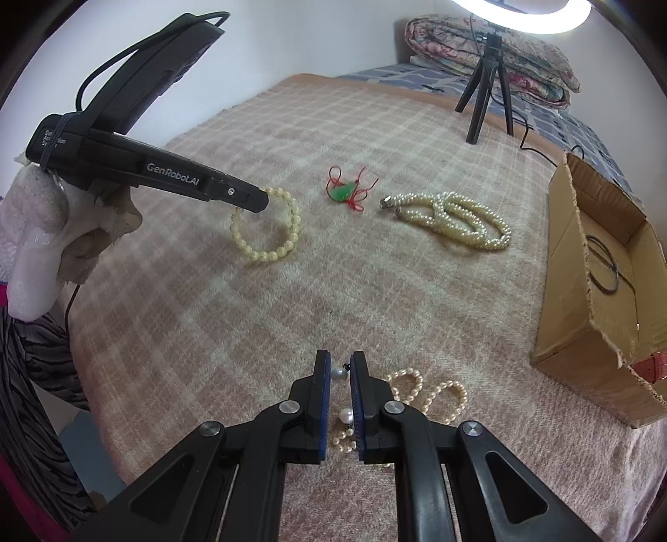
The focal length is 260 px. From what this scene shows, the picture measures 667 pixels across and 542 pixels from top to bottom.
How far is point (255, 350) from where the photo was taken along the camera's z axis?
0.511 ft

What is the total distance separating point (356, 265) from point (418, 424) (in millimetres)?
130

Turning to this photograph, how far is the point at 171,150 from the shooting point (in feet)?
1.12

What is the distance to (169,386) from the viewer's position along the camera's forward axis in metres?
0.14

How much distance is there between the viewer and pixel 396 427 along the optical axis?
0.07 metres

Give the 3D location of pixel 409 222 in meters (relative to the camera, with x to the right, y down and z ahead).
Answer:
(0.061, -0.056, 0.201)

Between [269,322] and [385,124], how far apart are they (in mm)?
320

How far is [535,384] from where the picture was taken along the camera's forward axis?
0.12 meters

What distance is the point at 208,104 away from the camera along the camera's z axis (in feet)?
1.28

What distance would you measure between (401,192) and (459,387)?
17.4 cm

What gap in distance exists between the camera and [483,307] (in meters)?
0.16

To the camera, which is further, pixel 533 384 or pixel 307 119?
pixel 307 119

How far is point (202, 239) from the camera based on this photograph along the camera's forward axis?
0.21 metres

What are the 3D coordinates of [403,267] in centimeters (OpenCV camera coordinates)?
(4.8, -1.6, 17.8)

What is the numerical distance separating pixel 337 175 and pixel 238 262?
0.13 m

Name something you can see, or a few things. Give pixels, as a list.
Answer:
- pearl strand [417, 395]
- box [604, 300]
- yellow bead bracelet [267, 222]

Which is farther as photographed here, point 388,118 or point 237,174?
point 388,118
